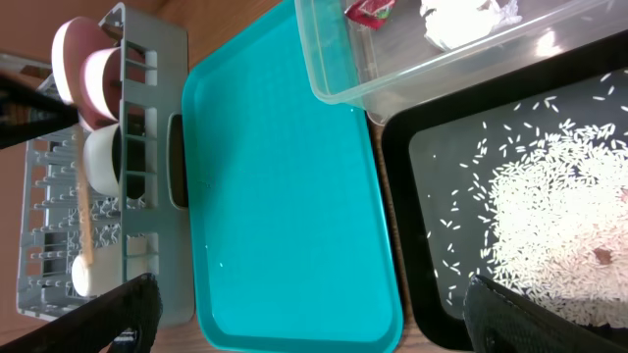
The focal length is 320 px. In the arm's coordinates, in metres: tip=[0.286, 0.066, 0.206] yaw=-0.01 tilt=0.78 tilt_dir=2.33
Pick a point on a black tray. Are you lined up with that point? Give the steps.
Black tray: pixel (599, 58)
Where the gripper would land if lowered vertically: (455, 238)
Offset right in the picture ≈ 0.096 m
Offset up in the picture ≈ 0.122 m
Picture right, in the arm's axes = (cos(yaw), sin(yaw)) = (cos(-0.01), sin(-0.01)) = (1.000, -0.010)
Picture up, in the arm's axes = (-sin(yaw), cos(yaw)) = (0.010, 1.000)
Move = offset right × picture right + offset up × picture up = 0.096 × (1.000, -0.010) + 0.122 × (0.010, 1.000) = (0.097, 0.121) m
Goal = tip + move = (0.286, 0.066) + (0.097, 0.121) = (0.383, 0.187) m
Distance to move = √(0.097² + 0.121²) = 0.155 m
Lined up (within 0.02 m)? 0.155 ≥ 0.02, so no
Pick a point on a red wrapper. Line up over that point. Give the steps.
Red wrapper: pixel (374, 18)
Where the gripper would land if lowered vertically: (455, 238)
Offset right in the picture ≈ -0.060 m
Offset up in the picture ≈ 0.207 m
Picture right, in the arm's axes = (cos(yaw), sin(yaw)) = (cos(-0.01), sin(-0.01)) = (1.000, -0.010)
Picture up, in the arm's axes = (-sin(yaw), cos(yaw)) = (0.010, 1.000)
Move = offset right × picture right + offset up × picture up = -0.060 × (1.000, -0.010) + 0.207 × (0.010, 1.000) = (-0.058, 0.208) m
Goal = tip + move = (0.286, 0.066) + (-0.058, 0.208) = (0.228, 0.274) m
Distance to move = √((-0.058)² + 0.208²) = 0.216 m
Lined up before moving (within 0.02 m)? 0.216 ≥ 0.02, so no
